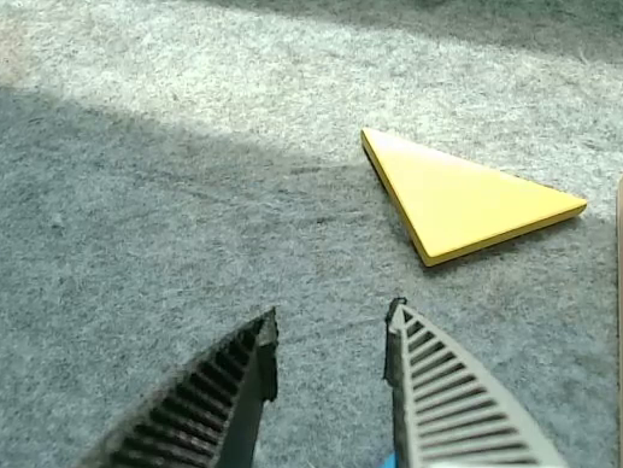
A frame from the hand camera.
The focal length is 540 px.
Prompt: What's the distance between the point at column 33, row 352 and the point at column 153, row 466, in mm? Roughly is fine. Digits only.
Response: 143

Prompt: hey which is further back, the point at column 387, row 154 or the point at column 153, row 466
Response: point at column 387, row 154

Prompt: Let me know the depth of the point at column 262, row 136. (in mm) Roughly is fine. Digits only.
Response: 247

Prompt: which of the point at column 425, row 393 and the point at column 33, row 352 does the camera see from farther away
Response: point at column 33, row 352

Prompt: i need the depth for the point at column 488, row 77
(in mm) Roughly is fine. Digits only.
Response: 259

Prompt: 100 mm — is the point at column 452, row 48 closer than that to the camera?
Response: Nope

